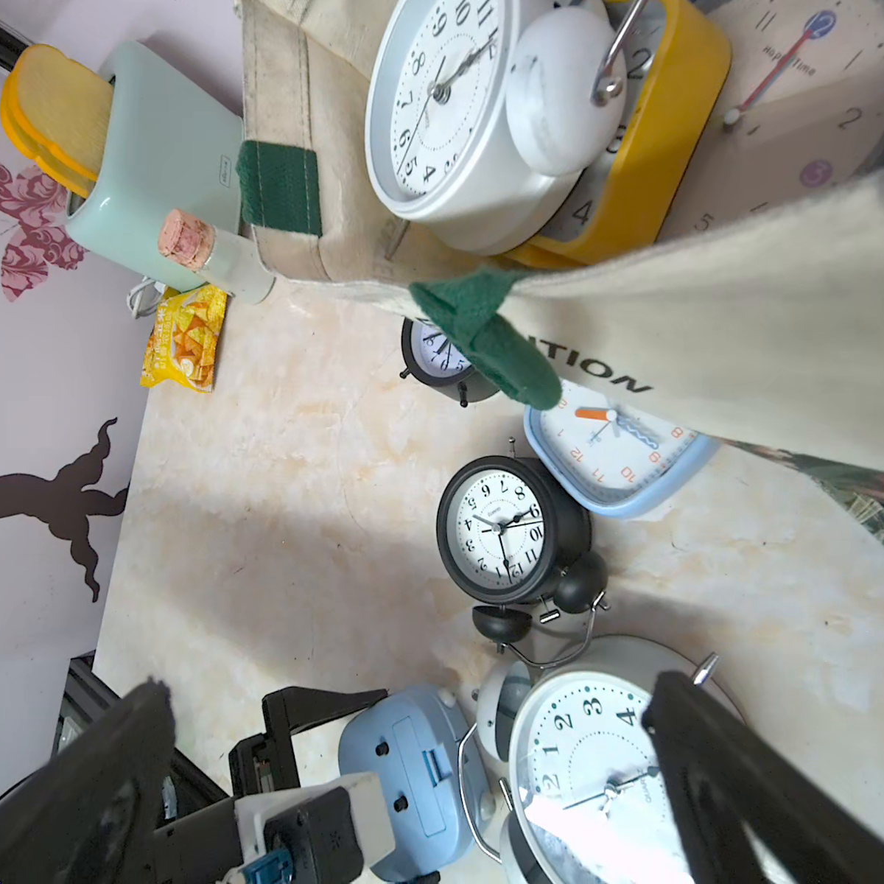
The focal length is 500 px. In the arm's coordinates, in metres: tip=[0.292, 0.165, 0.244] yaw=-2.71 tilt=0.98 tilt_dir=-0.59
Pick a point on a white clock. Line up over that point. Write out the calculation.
White clock: at (448, 116)
Where the gripper would land: (677, 641)
Offset right in the picture ≈ -0.026 m
Offset up in the picture ≈ 0.210 m
Picture right, in the arm's axes = (cos(yaw), sin(yaw)) = (cos(-2.71), sin(-2.71)) = (-0.908, -0.418)
Picture up, in the arm's axes = (-sin(yaw), cos(yaw)) = (0.418, -0.908)
Move = offset right · picture right + offset up · picture up = -0.026 · (-0.908, -0.418) + 0.210 · (0.418, -0.908) = (0.111, -0.180) m
Target = tip + move = (0.292, 0.165) + (0.111, -0.180) = (0.403, -0.015) m
Distance to move = √(0.111² + (-0.180)²) = 0.211 m
Lined up already (within 0.02 m)? 0.211 ≥ 0.02, so no
